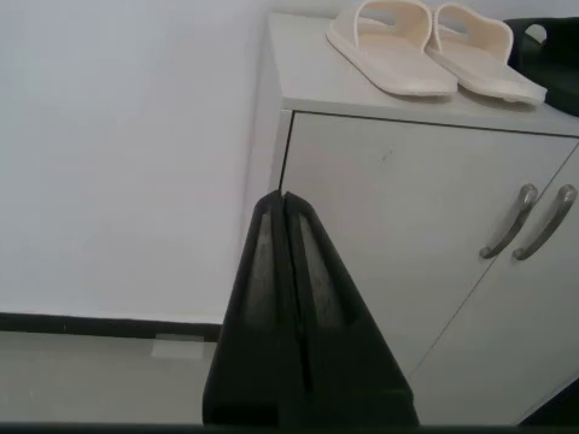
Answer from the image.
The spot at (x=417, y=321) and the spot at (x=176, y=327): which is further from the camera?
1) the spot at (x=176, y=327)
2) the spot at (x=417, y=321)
1) the spot at (x=176, y=327)
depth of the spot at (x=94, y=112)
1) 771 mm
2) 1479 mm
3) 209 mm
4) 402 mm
4) 402 mm
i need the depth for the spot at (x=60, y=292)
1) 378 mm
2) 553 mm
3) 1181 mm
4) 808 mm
2) 553 mm
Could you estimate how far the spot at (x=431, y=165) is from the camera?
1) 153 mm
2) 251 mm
2) 251 mm
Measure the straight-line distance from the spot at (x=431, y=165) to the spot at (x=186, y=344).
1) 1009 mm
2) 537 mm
2) 537 mm
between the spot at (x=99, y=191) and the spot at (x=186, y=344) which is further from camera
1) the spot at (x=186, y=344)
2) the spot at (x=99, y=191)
1) the spot at (x=186, y=344)
